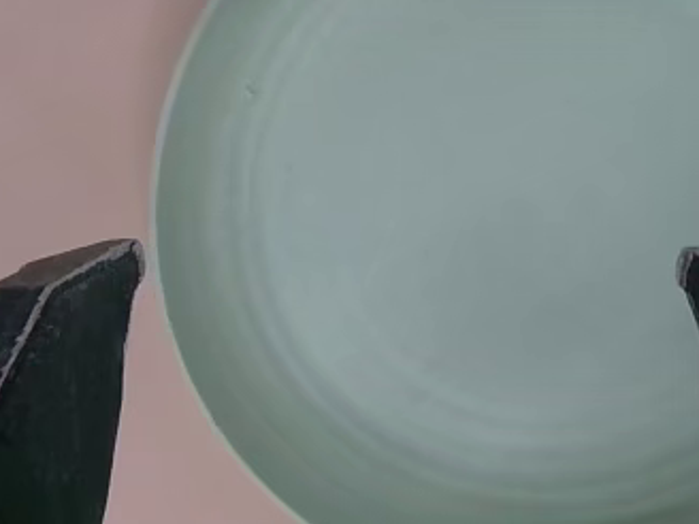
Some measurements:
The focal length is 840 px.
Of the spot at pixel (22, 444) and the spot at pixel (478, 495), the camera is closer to the spot at pixel (22, 444).
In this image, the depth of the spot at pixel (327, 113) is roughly 211 millimeters.
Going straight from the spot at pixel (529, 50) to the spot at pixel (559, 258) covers 56 millimeters.
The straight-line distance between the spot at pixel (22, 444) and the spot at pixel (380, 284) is 157 millimeters.
